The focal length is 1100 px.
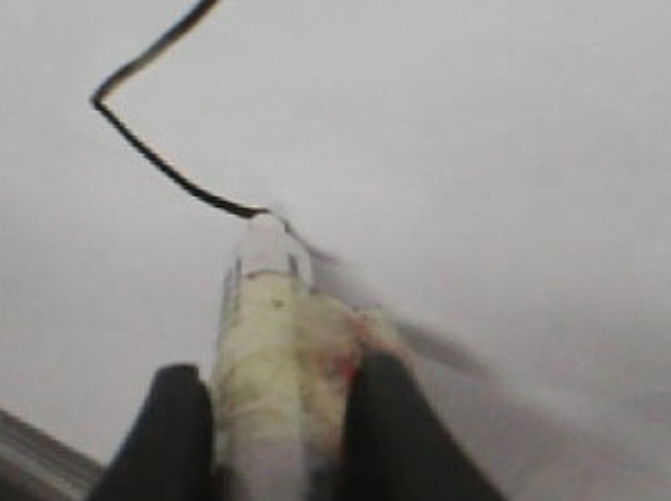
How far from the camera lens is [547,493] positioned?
0.648ft

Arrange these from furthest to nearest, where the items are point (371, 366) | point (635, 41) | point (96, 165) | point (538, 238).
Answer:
point (96, 165) > point (538, 238) > point (635, 41) > point (371, 366)

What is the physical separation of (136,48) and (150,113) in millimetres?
13

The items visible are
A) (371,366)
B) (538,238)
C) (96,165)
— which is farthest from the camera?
(96,165)

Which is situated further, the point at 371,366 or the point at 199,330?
the point at 199,330

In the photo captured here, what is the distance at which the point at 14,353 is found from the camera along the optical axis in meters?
0.281

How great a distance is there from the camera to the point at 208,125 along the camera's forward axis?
0.673ft

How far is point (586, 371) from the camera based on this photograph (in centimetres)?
18.1

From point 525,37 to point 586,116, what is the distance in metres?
0.014

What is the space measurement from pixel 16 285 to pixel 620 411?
150mm

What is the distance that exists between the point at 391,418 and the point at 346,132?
93 mm

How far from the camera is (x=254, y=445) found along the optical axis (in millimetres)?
104

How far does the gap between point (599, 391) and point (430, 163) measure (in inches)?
1.77

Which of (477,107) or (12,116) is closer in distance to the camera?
(477,107)

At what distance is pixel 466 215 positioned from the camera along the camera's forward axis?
18.1cm

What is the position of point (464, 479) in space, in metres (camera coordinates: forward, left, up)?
(0.092, -0.010, -0.018)

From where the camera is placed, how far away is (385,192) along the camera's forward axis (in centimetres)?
18.8

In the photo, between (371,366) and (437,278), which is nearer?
(371,366)

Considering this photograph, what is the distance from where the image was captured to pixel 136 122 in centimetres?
21.7

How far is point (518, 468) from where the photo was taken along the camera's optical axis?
19.9 centimetres

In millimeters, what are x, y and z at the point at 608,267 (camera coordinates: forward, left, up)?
(170, -41, -2)

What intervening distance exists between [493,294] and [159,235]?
0.249 ft

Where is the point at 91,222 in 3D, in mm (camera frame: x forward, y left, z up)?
(239, 53, 6)
